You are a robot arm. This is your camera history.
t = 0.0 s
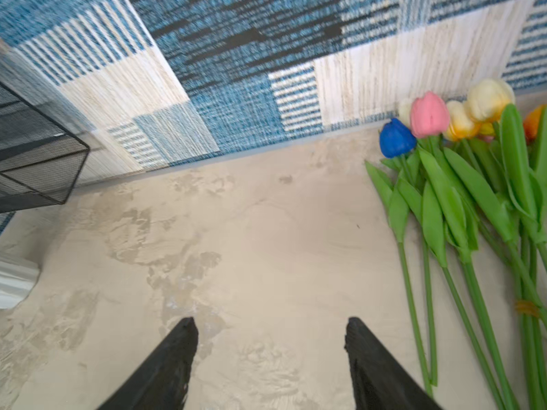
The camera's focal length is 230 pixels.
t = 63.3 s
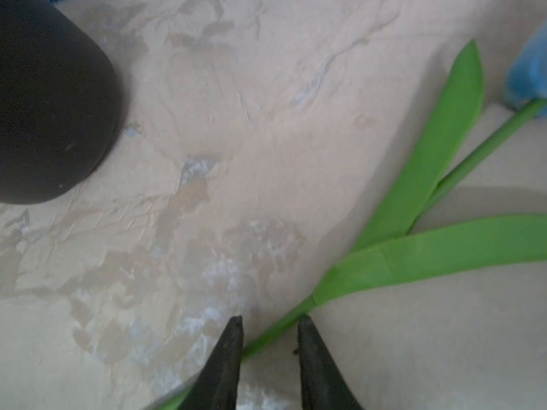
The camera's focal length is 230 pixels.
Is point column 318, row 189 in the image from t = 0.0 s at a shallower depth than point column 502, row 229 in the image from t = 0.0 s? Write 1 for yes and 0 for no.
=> 0
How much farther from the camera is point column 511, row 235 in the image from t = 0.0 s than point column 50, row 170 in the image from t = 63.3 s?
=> 99 millimetres
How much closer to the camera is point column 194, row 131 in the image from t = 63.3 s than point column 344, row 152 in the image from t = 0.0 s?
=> 248 millimetres
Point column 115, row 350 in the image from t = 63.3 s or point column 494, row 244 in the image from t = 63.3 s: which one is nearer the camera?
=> point column 494, row 244 in the image from t = 63.3 s
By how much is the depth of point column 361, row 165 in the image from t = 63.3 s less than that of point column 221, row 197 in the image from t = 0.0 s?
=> 297 millimetres
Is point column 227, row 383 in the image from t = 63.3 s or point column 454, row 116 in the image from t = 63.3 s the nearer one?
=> point column 227, row 383 in the image from t = 63.3 s
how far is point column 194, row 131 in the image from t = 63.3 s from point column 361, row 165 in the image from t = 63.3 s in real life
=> around 82 millimetres
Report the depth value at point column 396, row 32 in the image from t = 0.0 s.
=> around 302 millimetres
